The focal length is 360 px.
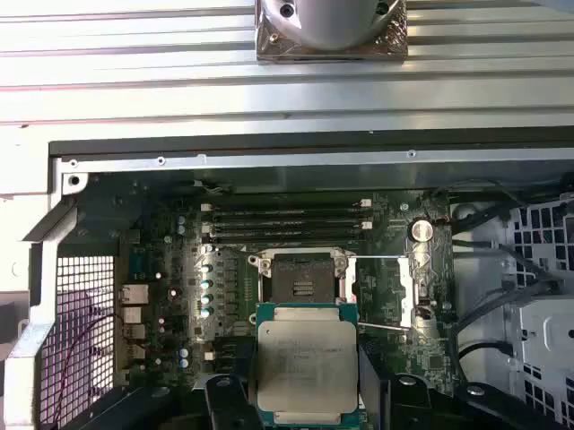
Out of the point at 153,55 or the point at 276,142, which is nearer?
the point at 276,142

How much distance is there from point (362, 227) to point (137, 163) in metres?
0.203

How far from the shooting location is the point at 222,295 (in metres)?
0.336

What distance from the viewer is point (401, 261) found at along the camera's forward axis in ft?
0.963

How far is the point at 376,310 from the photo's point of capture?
333mm

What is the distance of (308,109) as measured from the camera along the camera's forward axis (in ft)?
1.218

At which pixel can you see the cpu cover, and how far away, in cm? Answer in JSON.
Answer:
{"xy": [408, 287], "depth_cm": 29.0}

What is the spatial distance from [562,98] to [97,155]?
1.432 feet

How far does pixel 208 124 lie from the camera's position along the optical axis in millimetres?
372

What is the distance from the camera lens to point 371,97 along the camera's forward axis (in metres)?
0.371

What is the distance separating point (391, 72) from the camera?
14.63 inches

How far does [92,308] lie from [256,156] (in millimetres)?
183

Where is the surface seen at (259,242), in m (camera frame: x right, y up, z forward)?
(-0.024, -0.022, 0.339)

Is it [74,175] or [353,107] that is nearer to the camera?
[74,175]

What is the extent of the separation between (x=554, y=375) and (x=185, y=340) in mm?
321

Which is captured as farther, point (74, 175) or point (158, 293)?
point (158, 293)

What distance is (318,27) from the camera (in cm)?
33.8

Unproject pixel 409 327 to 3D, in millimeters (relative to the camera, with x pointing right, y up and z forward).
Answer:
(101, -88, 288)
